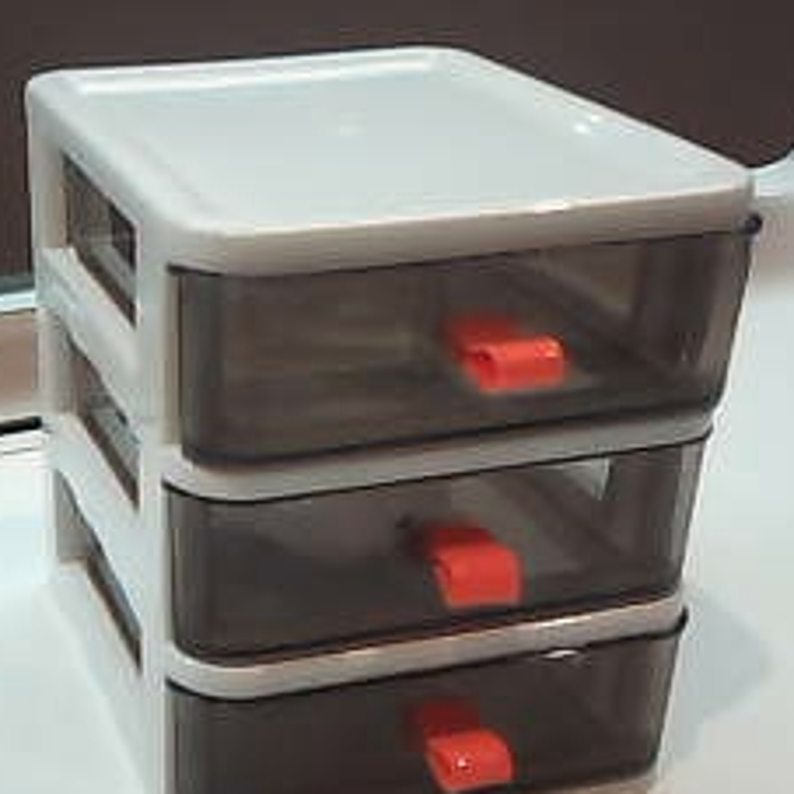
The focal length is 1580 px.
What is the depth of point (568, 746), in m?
0.393
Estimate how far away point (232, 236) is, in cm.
30.9
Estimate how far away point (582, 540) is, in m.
0.368
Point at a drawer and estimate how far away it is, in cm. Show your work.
Location: (348, 757)
Edges: (168, 775), (658, 718)
Span in pixels = √((658 - 168)² + (775 - 718)²) = 493 px
True span ≈ 12.6 cm
Distance = focal length × true span / span in pixels = 1580 × 12.6 / 493 = 40.4 cm
